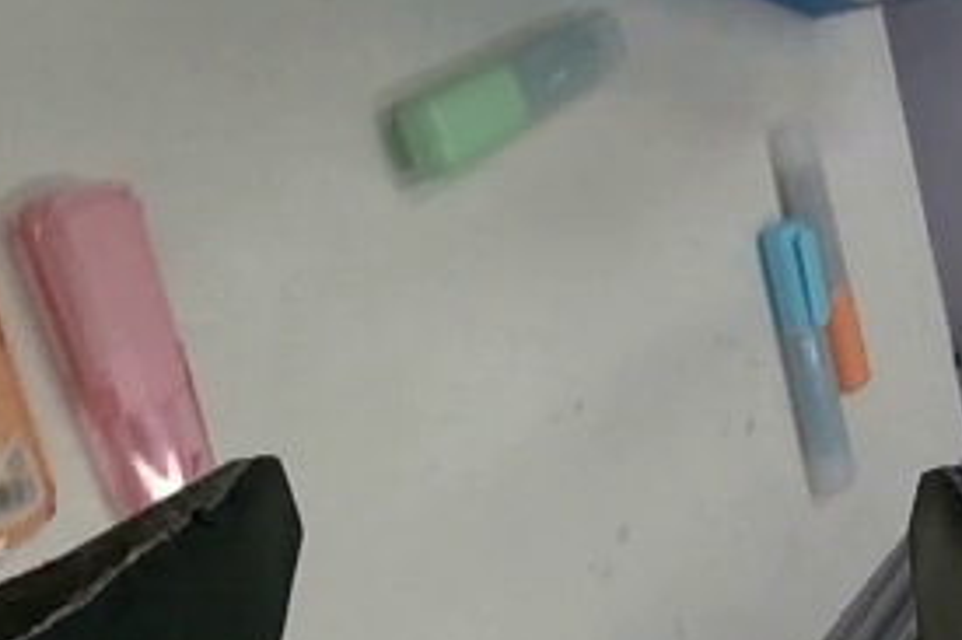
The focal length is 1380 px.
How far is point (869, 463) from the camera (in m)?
0.647
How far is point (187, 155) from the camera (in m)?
0.327
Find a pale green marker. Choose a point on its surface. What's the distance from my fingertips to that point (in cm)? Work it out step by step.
Where the fingertips would meet: at (595, 493), depth ≈ 14.9 cm
Pale green marker: at (449, 124), depth ≈ 38.4 cm
Forward = object depth - fingertip depth = 38.4 - 14.9 = 23.5 cm
Right of the fingertips ≈ -4.9 cm
Down from the fingertips ≈ -7.7 cm
Straight-line distance = √(forward² + right² + down²) = √(23.5² + (-4.9)² + (-7.7)²) = 25.2 cm
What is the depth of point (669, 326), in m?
0.506
